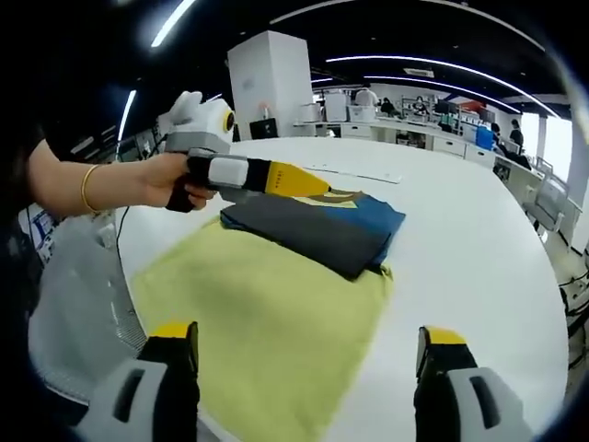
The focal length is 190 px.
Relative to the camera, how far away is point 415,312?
6.90 inches

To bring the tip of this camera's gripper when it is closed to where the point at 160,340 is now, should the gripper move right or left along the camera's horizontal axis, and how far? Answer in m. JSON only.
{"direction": "left", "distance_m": 0.083}

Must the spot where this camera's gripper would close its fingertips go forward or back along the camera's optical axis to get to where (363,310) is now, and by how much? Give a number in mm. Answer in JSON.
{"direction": "forward", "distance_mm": 60}

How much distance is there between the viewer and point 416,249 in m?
0.253

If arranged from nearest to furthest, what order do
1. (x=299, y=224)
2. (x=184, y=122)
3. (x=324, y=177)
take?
(x=184, y=122), (x=299, y=224), (x=324, y=177)

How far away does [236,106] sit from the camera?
2.686m

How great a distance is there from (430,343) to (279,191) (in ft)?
0.557

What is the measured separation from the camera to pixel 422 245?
0.257 m

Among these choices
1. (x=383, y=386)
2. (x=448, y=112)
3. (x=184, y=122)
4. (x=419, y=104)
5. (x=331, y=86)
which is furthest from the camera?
(x=331, y=86)

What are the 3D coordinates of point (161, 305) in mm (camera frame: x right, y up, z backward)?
(-203, -97, -210)

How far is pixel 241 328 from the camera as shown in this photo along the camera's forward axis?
18.4 cm

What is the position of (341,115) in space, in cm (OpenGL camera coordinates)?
(48.4, 155.3, -210.2)

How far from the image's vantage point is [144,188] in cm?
15.2

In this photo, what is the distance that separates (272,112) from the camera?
2.451m

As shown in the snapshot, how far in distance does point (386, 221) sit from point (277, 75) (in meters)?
3.042

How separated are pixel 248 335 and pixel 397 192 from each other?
1.328ft

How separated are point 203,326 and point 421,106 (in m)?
6.506

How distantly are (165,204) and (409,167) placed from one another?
65.3 centimetres

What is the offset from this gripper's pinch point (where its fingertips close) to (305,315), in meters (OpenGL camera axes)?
(-0.010, -0.026, -0.064)

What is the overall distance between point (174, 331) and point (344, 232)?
255mm

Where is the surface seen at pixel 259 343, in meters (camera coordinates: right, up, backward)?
(-0.044, -0.106, -0.168)

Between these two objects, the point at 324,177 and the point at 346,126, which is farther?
the point at 346,126

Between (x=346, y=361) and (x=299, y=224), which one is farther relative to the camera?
(x=299, y=224)

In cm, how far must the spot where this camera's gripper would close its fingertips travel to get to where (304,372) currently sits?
6.7

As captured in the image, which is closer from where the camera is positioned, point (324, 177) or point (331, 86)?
point (324, 177)

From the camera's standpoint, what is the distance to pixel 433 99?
4035mm

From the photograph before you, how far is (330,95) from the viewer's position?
1.986 m
